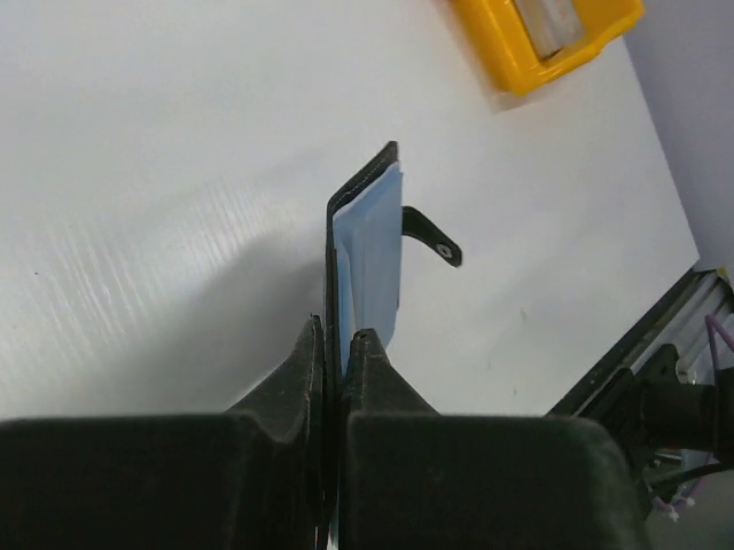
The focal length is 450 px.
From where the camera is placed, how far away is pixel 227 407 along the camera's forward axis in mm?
240

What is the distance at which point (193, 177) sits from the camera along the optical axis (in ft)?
0.818

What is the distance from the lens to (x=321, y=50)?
1.022 ft

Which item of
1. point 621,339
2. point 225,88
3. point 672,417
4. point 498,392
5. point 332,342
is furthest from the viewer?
point 621,339

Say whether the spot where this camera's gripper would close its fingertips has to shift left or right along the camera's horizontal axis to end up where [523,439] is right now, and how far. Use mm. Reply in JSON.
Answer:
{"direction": "right", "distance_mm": 17}

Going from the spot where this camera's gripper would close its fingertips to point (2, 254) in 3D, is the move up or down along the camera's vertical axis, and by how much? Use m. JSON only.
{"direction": "up", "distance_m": 0.030}

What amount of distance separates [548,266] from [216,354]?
1.020ft

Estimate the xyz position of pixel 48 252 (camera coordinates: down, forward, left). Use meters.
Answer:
(-0.013, 0.207, 0.150)

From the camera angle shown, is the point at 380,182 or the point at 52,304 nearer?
the point at 380,182

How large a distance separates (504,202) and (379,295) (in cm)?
24.4

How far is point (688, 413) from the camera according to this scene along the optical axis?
0.412 m

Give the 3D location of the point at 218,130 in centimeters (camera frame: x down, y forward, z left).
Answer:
(-8.8, 26.1, 8.9)

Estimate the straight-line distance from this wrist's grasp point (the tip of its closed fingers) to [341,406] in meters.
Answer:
0.069

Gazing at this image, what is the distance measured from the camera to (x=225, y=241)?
9.99 inches

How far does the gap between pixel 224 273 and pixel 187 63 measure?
12.4 cm

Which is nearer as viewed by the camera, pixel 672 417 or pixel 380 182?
pixel 380 182

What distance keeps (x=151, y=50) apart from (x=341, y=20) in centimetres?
14.2

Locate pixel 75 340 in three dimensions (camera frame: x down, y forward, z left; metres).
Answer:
(0.028, 0.207, 0.138)

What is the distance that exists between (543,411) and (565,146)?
10.76 inches

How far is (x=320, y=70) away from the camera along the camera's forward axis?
1.012ft

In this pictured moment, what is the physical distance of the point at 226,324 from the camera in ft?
0.810

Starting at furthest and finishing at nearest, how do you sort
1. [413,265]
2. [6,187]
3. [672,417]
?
[672,417] > [413,265] > [6,187]

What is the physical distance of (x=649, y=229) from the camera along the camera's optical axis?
0.544 m

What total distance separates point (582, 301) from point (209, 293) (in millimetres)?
355

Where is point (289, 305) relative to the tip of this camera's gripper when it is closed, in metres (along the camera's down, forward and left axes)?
(-0.004, 0.120, 0.042)

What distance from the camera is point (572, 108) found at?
0.488m
